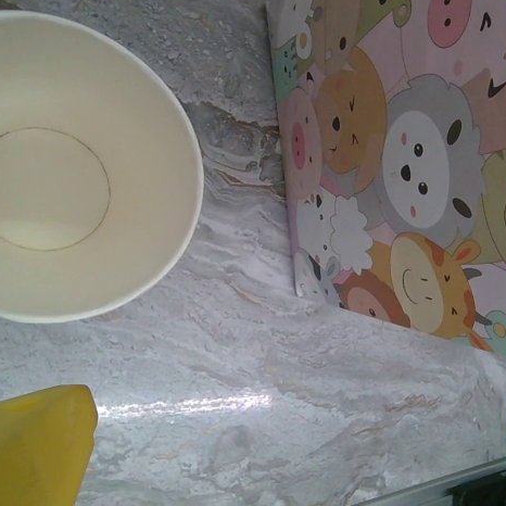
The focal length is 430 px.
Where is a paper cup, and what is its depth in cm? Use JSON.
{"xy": [73, 177], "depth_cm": 21.7}
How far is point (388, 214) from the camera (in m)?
0.216
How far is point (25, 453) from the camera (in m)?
0.071
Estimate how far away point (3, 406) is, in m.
0.079
